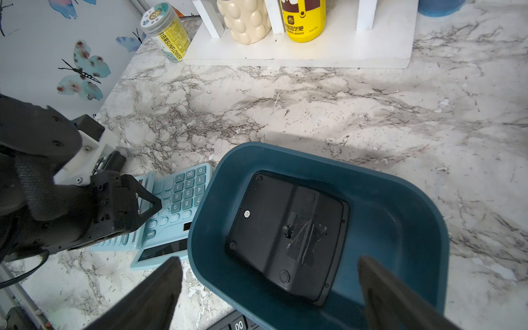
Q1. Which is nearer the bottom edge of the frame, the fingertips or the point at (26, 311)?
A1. the point at (26, 311)

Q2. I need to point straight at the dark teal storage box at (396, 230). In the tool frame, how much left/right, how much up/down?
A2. right by 15.2 cm; down by 7.4 cm

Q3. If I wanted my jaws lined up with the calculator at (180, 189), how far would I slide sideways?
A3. left by 14.4 cm

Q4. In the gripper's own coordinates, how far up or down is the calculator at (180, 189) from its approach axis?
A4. down by 8.6 cm

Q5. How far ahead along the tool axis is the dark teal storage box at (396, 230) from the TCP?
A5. 9.9 cm

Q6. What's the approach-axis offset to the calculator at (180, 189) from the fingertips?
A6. 19.5 cm

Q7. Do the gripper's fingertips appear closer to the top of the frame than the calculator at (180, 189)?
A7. no

